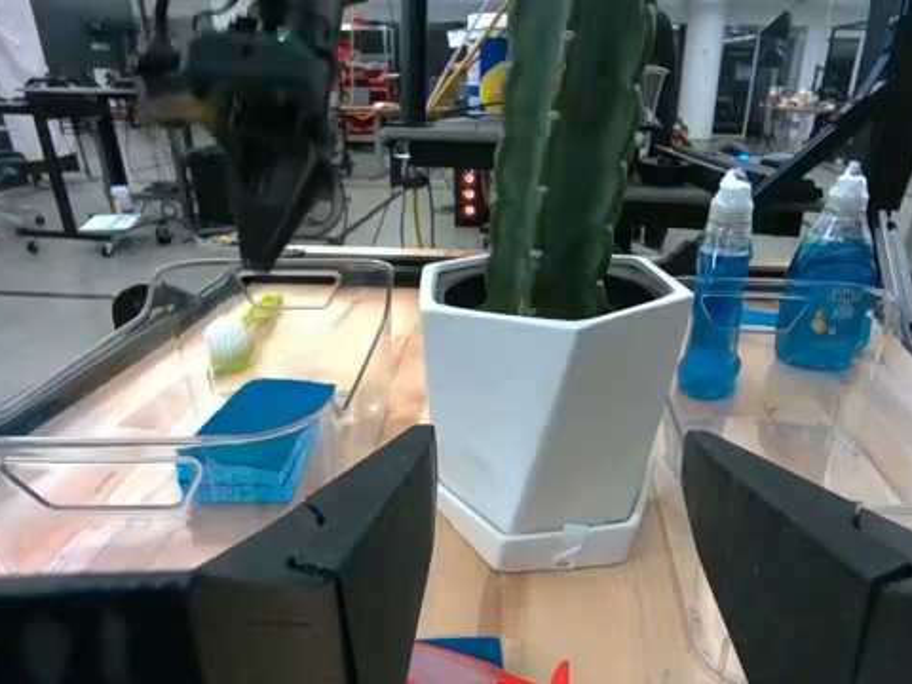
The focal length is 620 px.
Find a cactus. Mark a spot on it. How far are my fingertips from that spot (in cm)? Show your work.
Where the fingertips would meet: at (567, 453), depth: about 11.0 cm
Cactus: at (578, 38), depth: about 24.6 cm
Ahead = object depth - fingertip depth = 24.6 - 11.0 = 13.6 cm
Right of the fingertips: about 1.7 cm
Down from the fingertips: about -14.3 cm
Distance = sqrt(ahead^2 + right^2 + down^2) = sqrt(13.6^2 + 1.7^2 + (-14.3)^2) = 19.8 cm
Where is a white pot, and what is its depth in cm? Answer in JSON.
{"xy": [546, 388], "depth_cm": 27.7}
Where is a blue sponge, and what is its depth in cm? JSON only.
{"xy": [249, 472], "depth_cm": 34.8}
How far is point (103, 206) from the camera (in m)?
3.487
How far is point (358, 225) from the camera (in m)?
3.294
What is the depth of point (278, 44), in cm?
31.3
